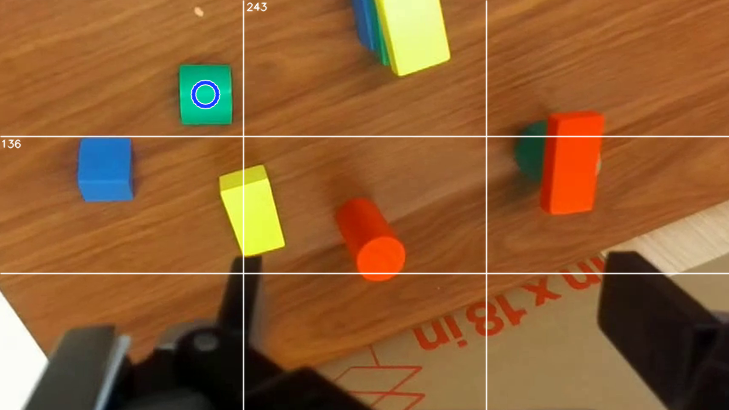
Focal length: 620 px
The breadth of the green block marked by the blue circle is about 2.9 cm.
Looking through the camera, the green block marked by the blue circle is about 34.7 cm away.
